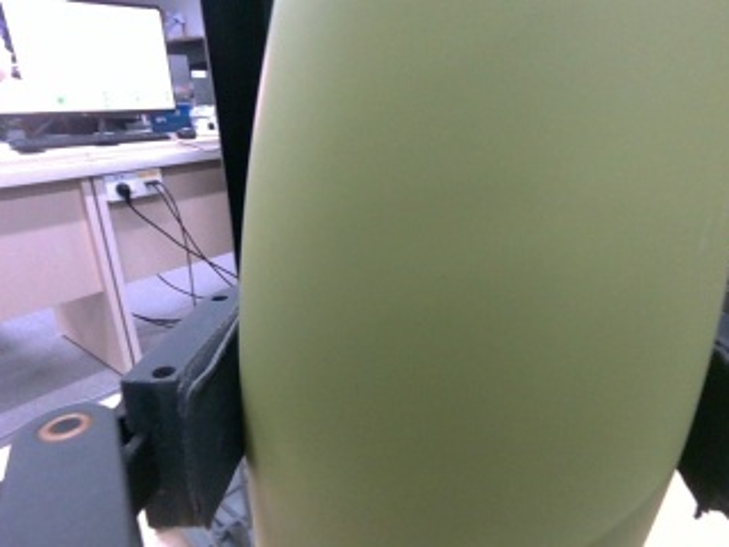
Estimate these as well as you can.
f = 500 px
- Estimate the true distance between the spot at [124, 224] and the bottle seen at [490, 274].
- about 171 cm
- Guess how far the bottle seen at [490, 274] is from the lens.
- about 5 cm
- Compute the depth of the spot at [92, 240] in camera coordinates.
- about 153 cm
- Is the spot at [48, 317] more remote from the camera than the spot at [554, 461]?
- yes
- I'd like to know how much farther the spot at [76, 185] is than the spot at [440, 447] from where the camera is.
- about 140 cm
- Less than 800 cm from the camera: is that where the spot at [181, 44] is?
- yes
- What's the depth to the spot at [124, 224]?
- about 158 cm
